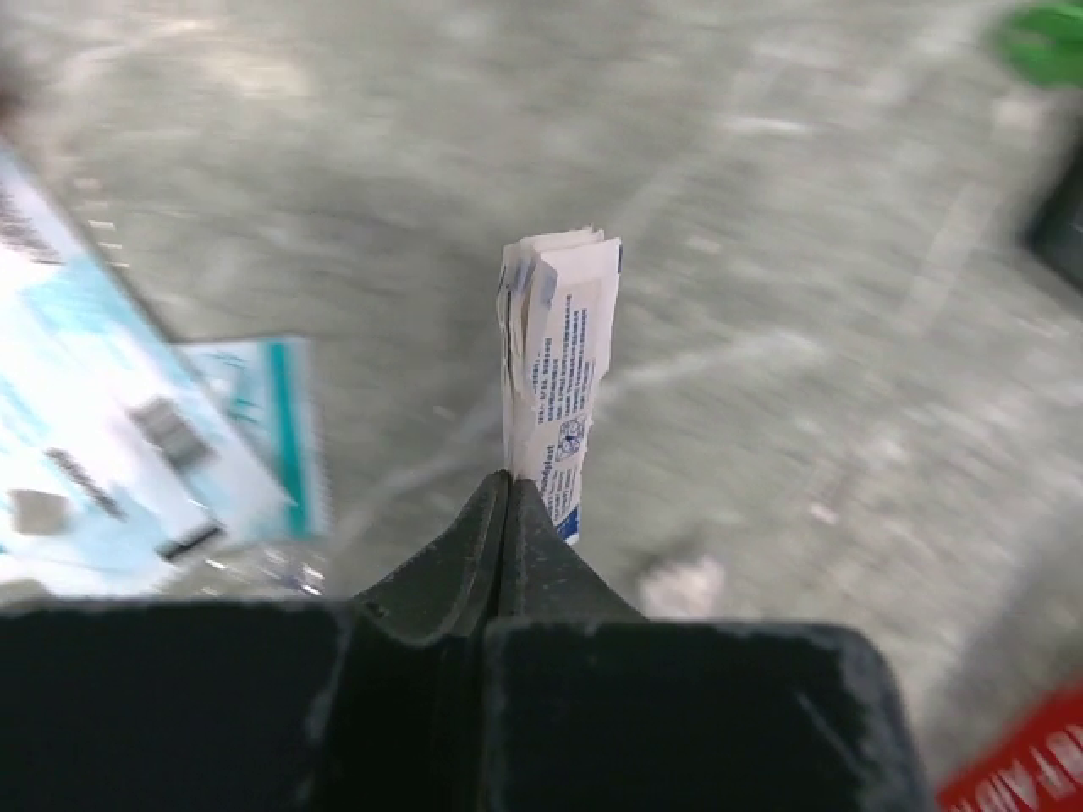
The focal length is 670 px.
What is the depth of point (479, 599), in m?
0.081
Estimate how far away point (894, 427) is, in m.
0.265
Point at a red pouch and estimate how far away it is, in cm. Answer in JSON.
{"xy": [1033, 773], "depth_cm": 27.3}
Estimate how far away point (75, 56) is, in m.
0.138
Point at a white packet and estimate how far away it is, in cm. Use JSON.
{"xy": [559, 278], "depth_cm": 12.3}
